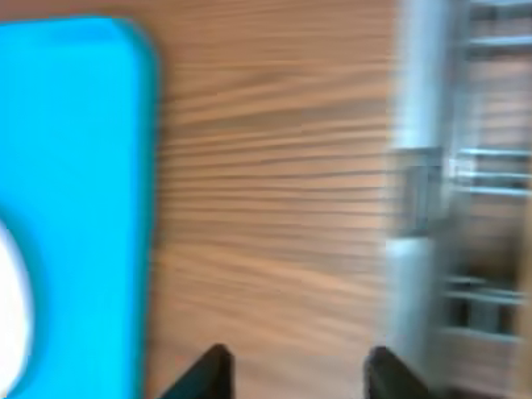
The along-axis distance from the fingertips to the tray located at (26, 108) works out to 293 mm.
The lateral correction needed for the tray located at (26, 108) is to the left.
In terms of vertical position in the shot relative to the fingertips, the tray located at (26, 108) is further up.
